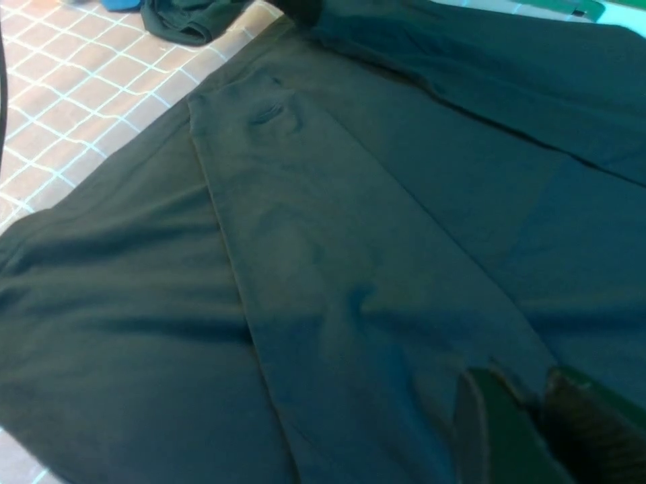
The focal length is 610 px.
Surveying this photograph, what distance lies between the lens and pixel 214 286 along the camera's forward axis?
44.8 centimetres

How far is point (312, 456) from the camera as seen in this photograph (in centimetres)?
36.0

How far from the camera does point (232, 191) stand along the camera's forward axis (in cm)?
50.8

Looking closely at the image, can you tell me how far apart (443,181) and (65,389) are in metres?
0.32

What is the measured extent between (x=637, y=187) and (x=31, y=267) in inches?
18.39

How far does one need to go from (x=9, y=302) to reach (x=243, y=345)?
0.19m

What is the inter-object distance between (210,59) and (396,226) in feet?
1.00

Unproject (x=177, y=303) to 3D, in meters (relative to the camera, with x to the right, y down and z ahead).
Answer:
(-0.105, 0.045, 0.438)

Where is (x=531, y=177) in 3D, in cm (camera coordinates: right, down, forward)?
(16.1, -5.0, 48.6)

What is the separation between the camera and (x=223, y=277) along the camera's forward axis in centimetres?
45.2

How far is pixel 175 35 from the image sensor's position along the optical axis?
0.67 meters

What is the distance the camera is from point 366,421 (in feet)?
1.22

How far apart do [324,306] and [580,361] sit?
16.5 centimetres

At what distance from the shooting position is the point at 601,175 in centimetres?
48.0

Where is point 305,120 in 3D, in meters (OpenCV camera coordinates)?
(-0.016, -0.111, 0.558)

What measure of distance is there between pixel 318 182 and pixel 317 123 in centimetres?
7.4

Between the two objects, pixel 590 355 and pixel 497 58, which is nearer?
pixel 590 355

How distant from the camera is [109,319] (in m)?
0.43

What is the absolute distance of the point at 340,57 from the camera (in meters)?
0.62

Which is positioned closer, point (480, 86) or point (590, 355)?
point (590, 355)
